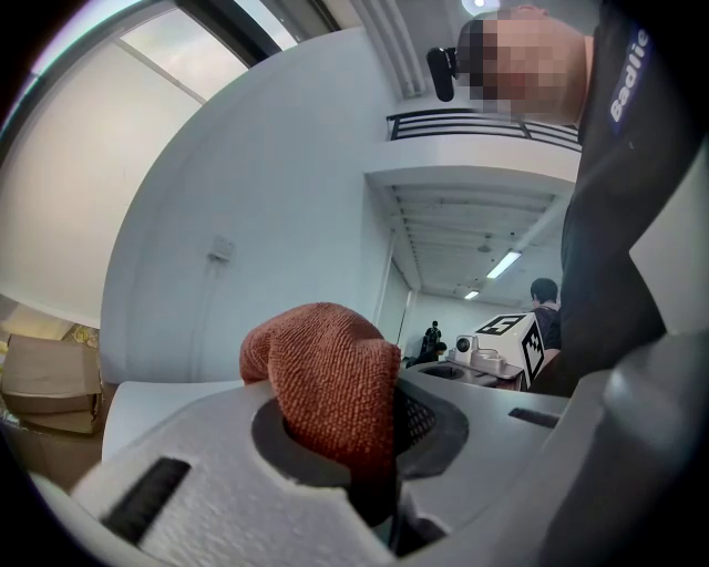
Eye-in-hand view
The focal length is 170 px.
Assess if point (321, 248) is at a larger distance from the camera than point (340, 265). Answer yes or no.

No

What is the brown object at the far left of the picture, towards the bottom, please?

It appears to be a cardboard box.

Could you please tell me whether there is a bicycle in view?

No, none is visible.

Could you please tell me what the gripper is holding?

A reddish-brown cloth

